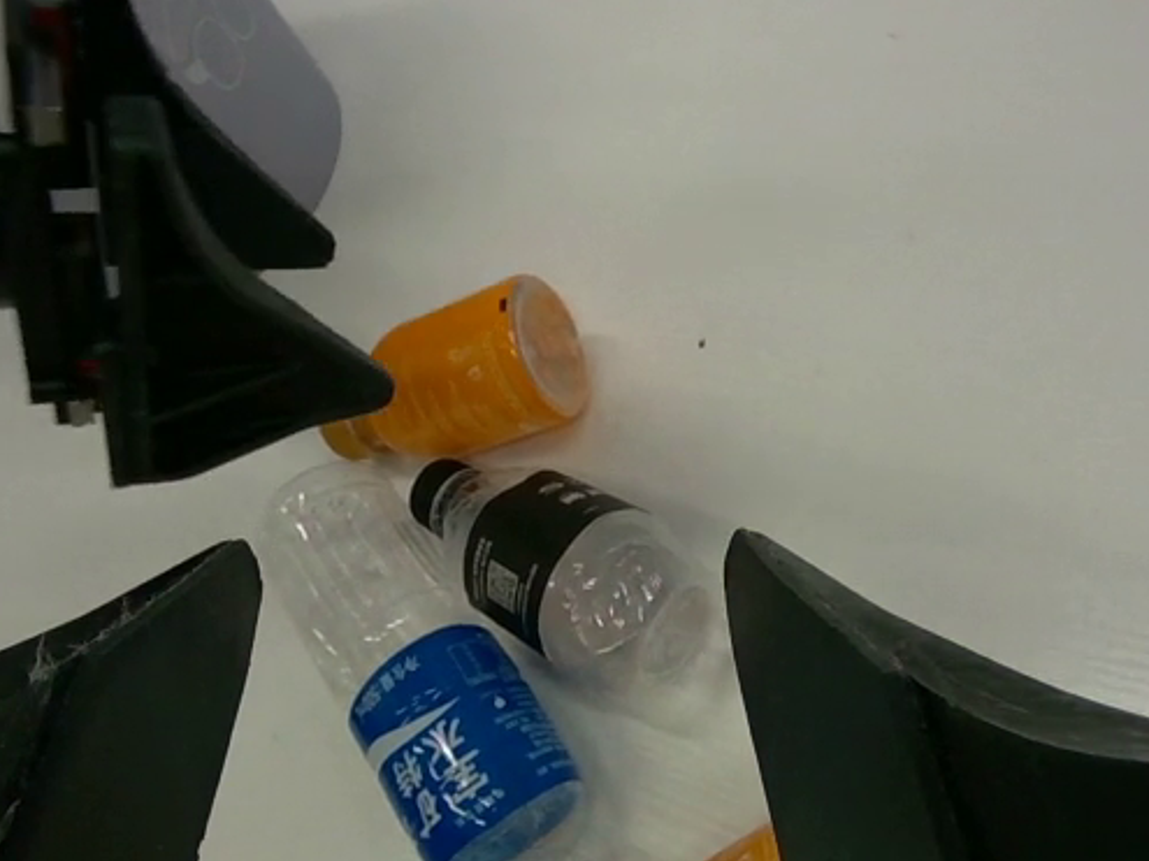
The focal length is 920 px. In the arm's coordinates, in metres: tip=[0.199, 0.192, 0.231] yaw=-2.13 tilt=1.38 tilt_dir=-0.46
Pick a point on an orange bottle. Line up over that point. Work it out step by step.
Orange bottle: at (488, 370)
Going straight down, the gripper lands at: (770, 749)
Error right in the picture ≈ -0.077 m
Error up in the picture ≈ 0.137 m
Picture right, in the arm's axes = (cos(yaw), sin(yaw)) = (cos(-2.13), sin(-2.13)) = (-0.531, -0.848)
Picture up, in the arm's axes = (-sin(yaw), cos(yaw)) = (0.848, -0.531)
Move = error right × picture right + error up × picture up = -0.077 × (-0.531, -0.848) + 0.137 × (0.848, -0.531) = (0.157, -0.007) m
Goal = tip + move = (0.199, 0.192) + (0.157, -0.007) = (0.356, 0.185) m
Length of the move = √(0.157² + (-0.007)²) = 0.157 m
Lined up before moving (within 0.02 m)? 0.157 ≥ 0.02, so no
